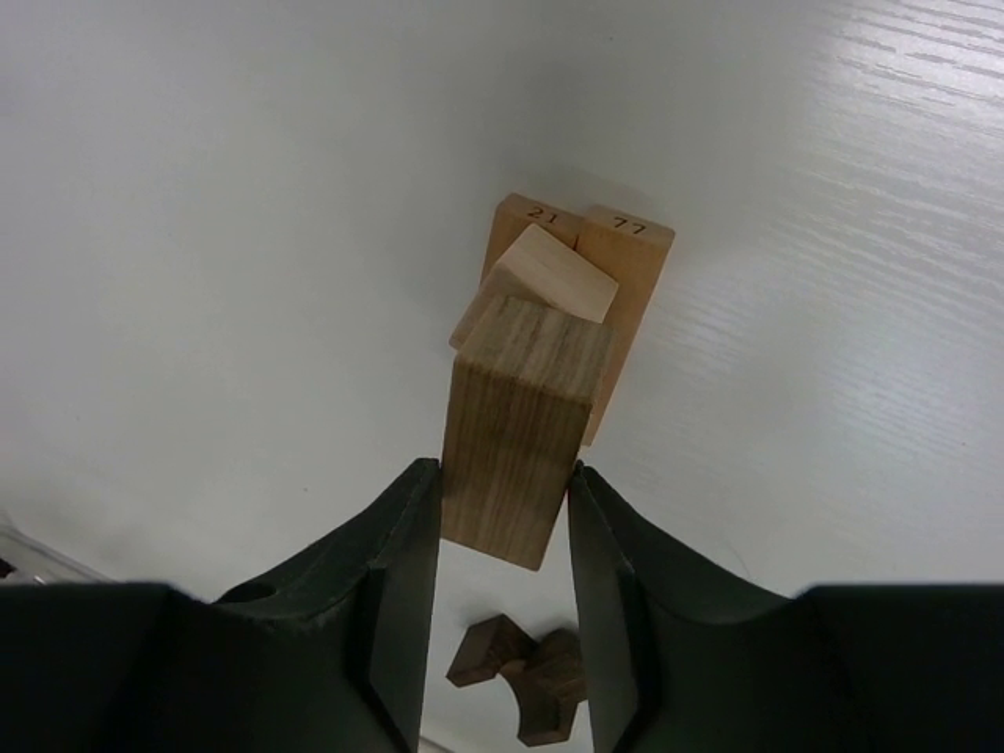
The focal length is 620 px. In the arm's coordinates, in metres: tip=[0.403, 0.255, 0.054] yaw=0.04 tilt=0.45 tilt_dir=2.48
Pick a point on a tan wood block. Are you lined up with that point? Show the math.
Tan wood block: pixel (510, 425)
Going straight down, the gripper lands at: (501, 473)
Offset right in the picture ≈ 0.005 m
Offset up in the picture ≈ 0.021 m
Picture right, in the arm's axes = (cos(yaw), sin(yaw)) = (cos(0.04), sin(0.04)) = (0.999, 0.040)
Picture up, in the arm's axes = (-sin(yaw), cos(yaw)) = (-0.040, 0.999)
Move = offset right * picture right + offset up * picture up = 0.005 * (0.999, 0.040) + 0.021 * (-0.040, 0.999) = (0.004, 0.021) m
Target = tip + move = (0.403, 0.255) + (0.004, 0.021) = (0.407, 0.276) m
Length of the move = sqrt(0.004^2 + 0.021^2) = 0.021 m
Lined up (within 0.02 m)? 0.021 >= 0.02, so no
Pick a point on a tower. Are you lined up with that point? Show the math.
Tower: pixel (589, 259)
Going straight down, the gripper lands at: (501, 473)
Offset right in the picture ≈ 0.005 m
Offset up in the picture ≈ 0.035 m
Picture right, in the arm's axes = (cos(yaw), sin(yaw)) = (cos(0.04), sin(0.04)) = (0.999, 0.040)
Picture up, in the arm's axes = (-sin(yaw), cos(yaw)) = (-0.040, 0.999)
Move = offset right * picture right + offset up * picture up = 0.005 * (0.999, 0.040) + 0.035 * (-0.040, 0.999) = (0.004, 0.035) m
Target = tip + move = (0.403, 0.255) + (0.004, 0.035) = (0.407, 0.290) m
Length of the move = sqrt(0.004^2 + 0.035^2) = 0.035 m
Lined up (within 0.02 m)? 0.035 >= 0.02, so no
